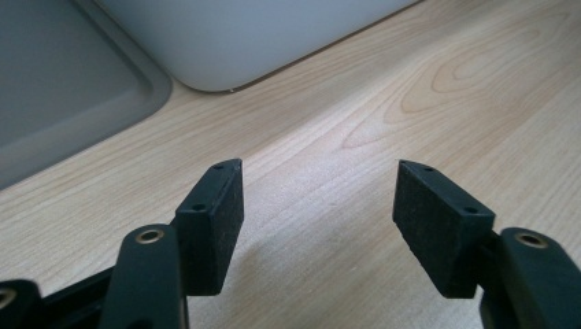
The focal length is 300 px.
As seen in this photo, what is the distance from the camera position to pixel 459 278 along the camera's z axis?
0.071 meters

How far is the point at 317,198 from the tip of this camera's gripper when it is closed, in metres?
0.019

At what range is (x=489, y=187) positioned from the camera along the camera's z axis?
0.137 metres

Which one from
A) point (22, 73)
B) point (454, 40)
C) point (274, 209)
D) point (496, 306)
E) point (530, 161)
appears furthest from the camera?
point (454, 40)

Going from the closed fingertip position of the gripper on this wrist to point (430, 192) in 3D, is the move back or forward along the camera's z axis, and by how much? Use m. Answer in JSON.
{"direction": "back", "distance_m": 0.035}

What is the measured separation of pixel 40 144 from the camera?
141 mm

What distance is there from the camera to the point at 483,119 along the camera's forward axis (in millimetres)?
164

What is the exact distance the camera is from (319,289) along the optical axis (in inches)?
4.24

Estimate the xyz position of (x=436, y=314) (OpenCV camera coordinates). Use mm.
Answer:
(51, 53, 104)

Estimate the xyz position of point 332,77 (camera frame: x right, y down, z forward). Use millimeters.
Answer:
(25, -53, 182)

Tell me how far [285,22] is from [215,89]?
0.171 feet

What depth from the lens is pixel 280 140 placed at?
15.0 centimetres

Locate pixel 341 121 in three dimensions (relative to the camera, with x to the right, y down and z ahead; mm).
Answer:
(27, -23, 159)

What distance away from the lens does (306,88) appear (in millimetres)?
175

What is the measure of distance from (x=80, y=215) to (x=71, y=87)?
8.5cm

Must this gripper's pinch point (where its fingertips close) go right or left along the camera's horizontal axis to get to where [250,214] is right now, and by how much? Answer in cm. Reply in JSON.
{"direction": "left", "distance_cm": 2.7}

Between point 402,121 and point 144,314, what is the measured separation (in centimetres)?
15.0

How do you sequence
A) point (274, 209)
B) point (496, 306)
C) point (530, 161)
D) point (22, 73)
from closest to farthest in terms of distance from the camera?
point (496, 306)
point (274, 209)
point (530, 161)
point (22, 73)

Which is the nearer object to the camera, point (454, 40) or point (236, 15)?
point (236, 15)

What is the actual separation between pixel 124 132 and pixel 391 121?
0.456ft

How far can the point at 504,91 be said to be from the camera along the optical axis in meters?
0.180

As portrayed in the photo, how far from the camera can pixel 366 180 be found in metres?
0.137

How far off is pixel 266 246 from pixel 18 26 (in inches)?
8.87

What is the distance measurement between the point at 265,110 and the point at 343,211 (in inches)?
2.79

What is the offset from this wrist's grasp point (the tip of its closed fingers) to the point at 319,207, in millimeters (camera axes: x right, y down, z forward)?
(3, 11, 15)

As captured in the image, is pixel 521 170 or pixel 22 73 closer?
pixel 521 170

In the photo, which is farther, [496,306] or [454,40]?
[454,40]
